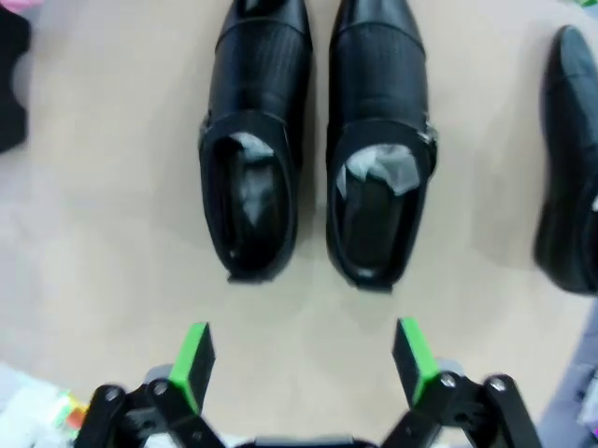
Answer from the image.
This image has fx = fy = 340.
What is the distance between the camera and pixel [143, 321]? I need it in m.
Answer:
0.368 m.
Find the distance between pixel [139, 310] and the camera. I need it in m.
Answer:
0.364 m.
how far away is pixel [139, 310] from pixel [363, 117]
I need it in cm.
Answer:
32.5 cm.
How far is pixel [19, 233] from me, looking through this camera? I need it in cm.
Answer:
35.6 cm.
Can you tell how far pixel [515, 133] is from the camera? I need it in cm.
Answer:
28.2 cm.
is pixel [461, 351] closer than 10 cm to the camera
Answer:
Nope.
